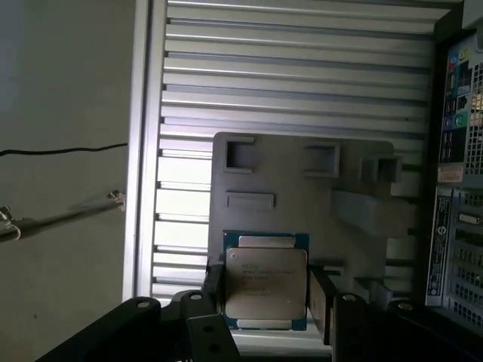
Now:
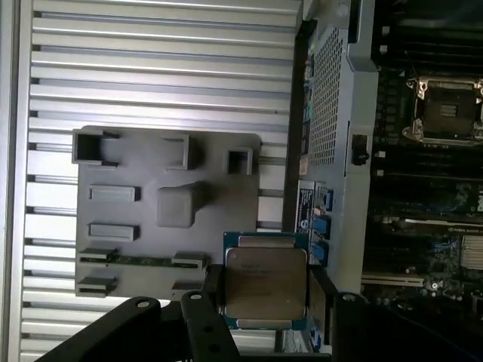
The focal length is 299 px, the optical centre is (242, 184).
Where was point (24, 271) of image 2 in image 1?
[153, 278]
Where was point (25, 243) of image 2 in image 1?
[153, 251]
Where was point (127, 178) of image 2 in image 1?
[265, 185]
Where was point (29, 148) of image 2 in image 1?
[159, 155]
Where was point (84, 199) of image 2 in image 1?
[219, 206]
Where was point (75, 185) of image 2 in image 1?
[207, 191]
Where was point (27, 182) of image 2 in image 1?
[157, 188]
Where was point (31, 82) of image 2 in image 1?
[162, 88]
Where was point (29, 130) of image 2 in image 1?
[160, 136]
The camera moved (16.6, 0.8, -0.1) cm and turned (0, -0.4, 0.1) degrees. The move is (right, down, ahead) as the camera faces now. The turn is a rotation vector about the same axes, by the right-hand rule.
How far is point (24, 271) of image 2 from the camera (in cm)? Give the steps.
Same point in image 1: (153, 278)
Lens distortion: small
With the camera's turn undone = (153, 278) rotated by (0, 0.4, -0.1) degrees = (155, 278)
Shift in x = 155 - 24 = 131 px
Pixels from centre = 155 - 242 = -87 px
Depth = (focal length * move right - pixels from centre * move ahead) / shift = (299 * 16.6 - (-87) * (-0.1)) / 131 = (4963.4 - 8.7) / 131 = 4954.7 / 131 = 37.8 cm
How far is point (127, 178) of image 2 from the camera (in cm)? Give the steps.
Same point in image 1: (265, 185)
Lens distortion: small
With the camera's turn undone = (265, 185) rotated by (0, 0.4, -0.1) degrees = (267, 185)
Shift in x = 267 - 127 = 140 px
Pixels from centre = 267 - 242 = 25 px
Depth = (focal length * move right - pixels from centre * move ahead) / shift = (299 * 16.6 - 25 * (-0.1)) / 140 = (4963.4 - (-2.5)) / 140 = 4965.9 / 140 = 35.5 cm
